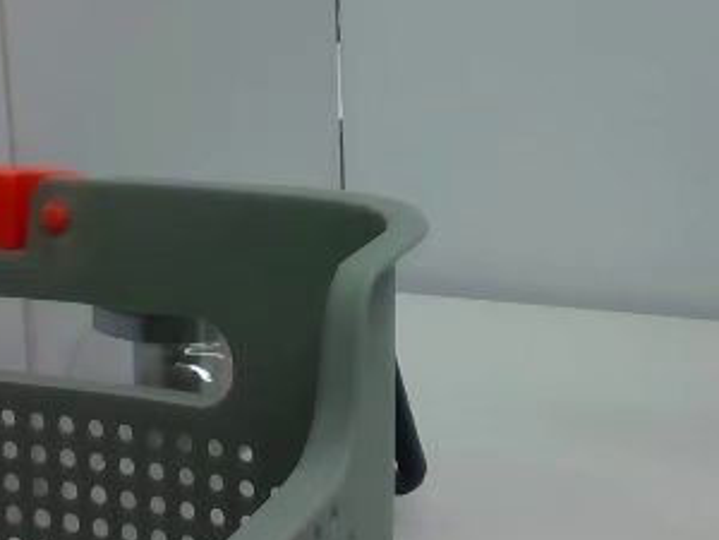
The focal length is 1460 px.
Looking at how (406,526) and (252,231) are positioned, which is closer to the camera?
(252,231)

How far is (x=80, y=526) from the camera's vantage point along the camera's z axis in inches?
17.15

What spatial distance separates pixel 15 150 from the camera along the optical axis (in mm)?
632

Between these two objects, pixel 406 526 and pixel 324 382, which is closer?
pixel 324 382

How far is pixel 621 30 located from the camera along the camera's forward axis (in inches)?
35.32

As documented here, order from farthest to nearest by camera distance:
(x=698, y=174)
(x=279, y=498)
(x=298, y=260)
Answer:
(x=698, y=174) → (x=298, y=260) → (x=279, y=498)

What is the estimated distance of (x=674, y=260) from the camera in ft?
3.021

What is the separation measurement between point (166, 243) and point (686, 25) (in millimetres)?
558

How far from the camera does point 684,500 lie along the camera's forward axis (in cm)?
65.1

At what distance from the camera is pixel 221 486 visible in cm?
41.5

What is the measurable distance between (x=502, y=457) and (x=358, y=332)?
0.415 meters

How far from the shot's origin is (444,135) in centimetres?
95.9

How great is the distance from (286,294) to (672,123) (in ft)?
1.842

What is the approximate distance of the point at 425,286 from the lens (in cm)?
99.1

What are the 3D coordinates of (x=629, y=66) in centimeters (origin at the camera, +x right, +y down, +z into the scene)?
(16.7, -12.6, 90.1)

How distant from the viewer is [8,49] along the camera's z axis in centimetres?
62.2

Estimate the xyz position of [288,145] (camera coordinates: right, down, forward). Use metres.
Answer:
(-0.049, -0.086, 1.004)

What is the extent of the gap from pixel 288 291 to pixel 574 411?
396mm

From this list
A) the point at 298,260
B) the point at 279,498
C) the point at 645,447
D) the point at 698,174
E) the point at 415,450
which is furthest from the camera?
the point at 698,174

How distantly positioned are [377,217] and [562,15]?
0.581m

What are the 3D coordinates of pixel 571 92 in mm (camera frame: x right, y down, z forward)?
(134, -112, 919)

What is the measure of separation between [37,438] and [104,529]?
3.4 centimetres

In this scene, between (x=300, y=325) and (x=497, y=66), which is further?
(x=497, y=66)
